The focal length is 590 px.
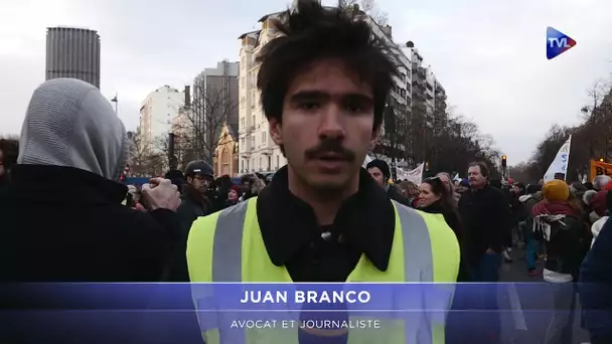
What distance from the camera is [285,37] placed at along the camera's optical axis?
1.63 meters

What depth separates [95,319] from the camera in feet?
4.90

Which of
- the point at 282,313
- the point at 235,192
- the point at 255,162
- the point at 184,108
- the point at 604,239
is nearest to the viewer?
the point at 282,313

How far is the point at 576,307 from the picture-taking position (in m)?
1.85

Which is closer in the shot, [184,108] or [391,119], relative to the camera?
[391,119]

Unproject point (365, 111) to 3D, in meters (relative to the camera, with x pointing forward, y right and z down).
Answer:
(1.61, 0.16, -0.17)

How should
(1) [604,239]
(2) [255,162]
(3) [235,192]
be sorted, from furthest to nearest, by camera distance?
(2) [255,162], (3) [235,192], (1) [604,239]

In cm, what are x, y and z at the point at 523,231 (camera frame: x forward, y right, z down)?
(1479, 543, 149)

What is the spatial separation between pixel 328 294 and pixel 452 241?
0.41 m

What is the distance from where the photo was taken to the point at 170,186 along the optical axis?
244 centimetres

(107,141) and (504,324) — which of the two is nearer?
(504,324)

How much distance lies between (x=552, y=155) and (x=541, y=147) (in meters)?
16.2

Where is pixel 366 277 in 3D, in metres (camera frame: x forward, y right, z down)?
(1.54, 0.16, 0.27)

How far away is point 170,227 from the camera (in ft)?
6.96

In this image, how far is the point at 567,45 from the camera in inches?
371

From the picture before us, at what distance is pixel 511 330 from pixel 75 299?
1.13 metres

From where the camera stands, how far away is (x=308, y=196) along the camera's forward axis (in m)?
1.66

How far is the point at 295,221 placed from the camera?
5.28 ft

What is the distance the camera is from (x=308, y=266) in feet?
5.14

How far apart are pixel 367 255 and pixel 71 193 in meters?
0.87

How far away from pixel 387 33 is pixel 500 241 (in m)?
5.24

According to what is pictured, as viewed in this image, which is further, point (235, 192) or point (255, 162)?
point (255, 162)

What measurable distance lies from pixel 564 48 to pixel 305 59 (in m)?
8.67
